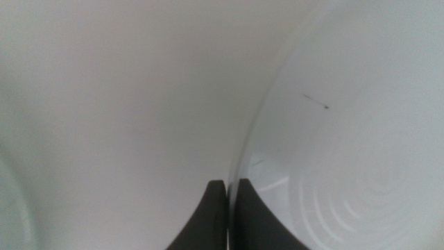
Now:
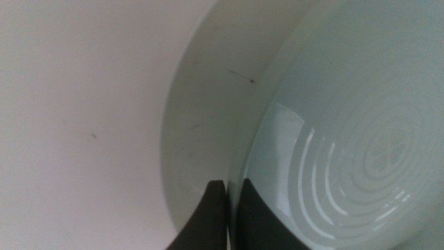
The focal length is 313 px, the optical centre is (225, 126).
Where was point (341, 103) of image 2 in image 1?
out of view
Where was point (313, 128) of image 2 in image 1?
out of view
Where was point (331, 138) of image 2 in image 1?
out of view
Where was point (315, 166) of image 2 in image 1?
out of view
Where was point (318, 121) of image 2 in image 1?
out of view
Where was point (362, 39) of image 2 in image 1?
out of view
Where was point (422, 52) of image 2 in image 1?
out of view
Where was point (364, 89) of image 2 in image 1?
out of view
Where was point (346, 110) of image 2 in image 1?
out of view
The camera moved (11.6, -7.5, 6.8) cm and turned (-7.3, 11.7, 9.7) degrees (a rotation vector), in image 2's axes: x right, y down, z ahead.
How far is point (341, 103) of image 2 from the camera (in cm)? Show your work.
In image 1: out of view, so can't triangulate
Depth by eye ≈ 17.1 cm
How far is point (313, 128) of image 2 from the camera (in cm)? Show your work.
In image 1: out of view, so can't triangulate
Depth by eye ≈ 17.6 cm
